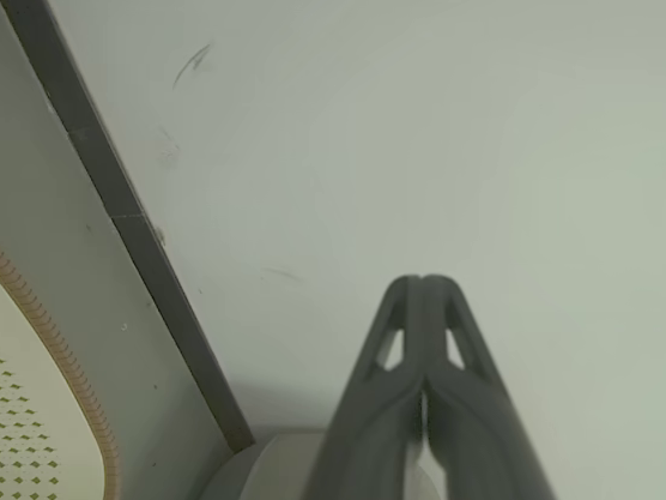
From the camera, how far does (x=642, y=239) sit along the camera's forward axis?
1.872 ft

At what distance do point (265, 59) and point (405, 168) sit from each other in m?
0.172

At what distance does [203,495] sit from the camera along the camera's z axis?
31.65 inches

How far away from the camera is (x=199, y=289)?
30.54 inches

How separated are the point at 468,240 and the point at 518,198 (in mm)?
75

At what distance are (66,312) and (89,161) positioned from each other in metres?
0.169

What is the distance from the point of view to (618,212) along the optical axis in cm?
56.4

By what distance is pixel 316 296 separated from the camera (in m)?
0.738

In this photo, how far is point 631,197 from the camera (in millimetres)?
551

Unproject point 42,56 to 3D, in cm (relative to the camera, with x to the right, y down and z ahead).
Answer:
(-28.8, -19.4, 63.4)

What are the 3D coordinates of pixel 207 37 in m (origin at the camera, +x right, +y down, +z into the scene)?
(-0.116, -0.201, 0.579)

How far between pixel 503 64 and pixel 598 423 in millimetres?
497

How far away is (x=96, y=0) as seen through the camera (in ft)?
1.918

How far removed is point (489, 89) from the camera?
0.535 metres

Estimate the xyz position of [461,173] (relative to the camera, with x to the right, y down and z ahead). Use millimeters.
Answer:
(134, -79, 592)

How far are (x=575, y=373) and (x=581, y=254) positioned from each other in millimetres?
181

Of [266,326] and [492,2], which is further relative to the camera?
[266,326]

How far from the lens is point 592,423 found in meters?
0.732

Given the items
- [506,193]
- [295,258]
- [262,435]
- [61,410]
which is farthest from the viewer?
[262,435]

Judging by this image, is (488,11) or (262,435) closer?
(488,11)

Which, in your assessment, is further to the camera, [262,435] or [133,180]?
[262,435]

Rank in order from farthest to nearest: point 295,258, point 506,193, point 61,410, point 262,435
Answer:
point 262,435 > point 295,258 > point 506,193 > point 61,410

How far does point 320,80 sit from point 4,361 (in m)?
0.351
